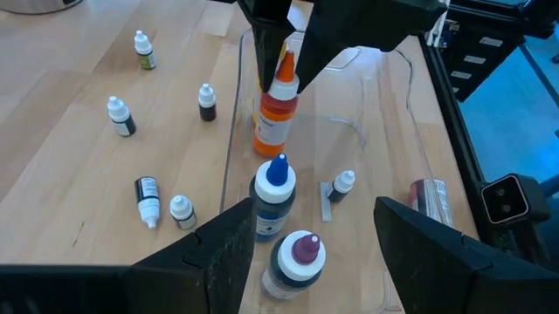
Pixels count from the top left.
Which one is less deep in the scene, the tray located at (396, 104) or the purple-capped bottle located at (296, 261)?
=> The purple-capped bottle.
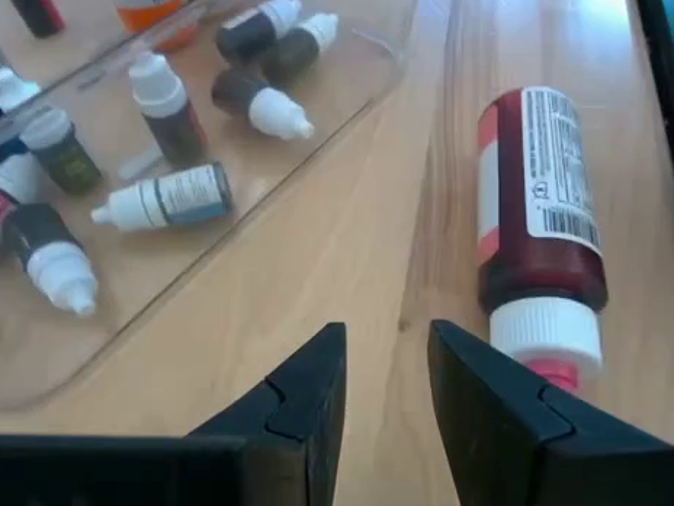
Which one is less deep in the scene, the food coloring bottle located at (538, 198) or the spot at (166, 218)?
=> The food coloring bottle located at (538, 198).
